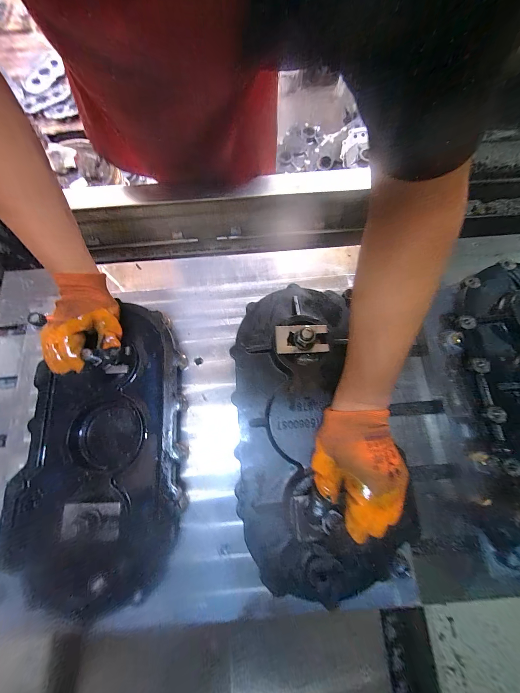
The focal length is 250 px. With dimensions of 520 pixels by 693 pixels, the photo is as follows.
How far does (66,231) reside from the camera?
0.324 metres

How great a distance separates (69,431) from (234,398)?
24.3 centimetres

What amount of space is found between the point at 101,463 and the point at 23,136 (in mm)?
401

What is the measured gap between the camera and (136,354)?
1.250 ft

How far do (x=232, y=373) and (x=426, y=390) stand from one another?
33.6cm

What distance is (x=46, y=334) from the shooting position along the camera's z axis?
34.2cm

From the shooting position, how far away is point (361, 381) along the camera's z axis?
0.866 ft

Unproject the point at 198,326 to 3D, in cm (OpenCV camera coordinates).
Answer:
(-10.8, -3.5, 44.1)

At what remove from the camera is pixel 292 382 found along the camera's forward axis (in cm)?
35.3

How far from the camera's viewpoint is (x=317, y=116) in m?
2.107

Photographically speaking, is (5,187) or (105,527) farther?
(105,527)

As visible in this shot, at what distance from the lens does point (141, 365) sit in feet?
1.254

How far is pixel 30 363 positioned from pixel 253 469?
0.418 m

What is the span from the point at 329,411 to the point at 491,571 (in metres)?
0.343

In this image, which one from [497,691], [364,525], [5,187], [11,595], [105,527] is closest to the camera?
[364,525]

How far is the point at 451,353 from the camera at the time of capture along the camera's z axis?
417 millimetres

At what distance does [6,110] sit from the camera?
0.254m

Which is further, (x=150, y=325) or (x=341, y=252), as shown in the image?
(x=341, y=252)

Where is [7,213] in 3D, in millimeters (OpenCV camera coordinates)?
(-287, -151, 284)

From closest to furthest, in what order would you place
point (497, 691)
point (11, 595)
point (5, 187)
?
1. point (5, 187)
2. point (11, 595)
3. point (497, 691)

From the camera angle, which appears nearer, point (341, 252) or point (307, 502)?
point (307, 502)

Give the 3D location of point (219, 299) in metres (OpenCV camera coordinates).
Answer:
(-0.074, -0.085, 0.455)

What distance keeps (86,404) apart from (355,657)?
88.7 centimetres
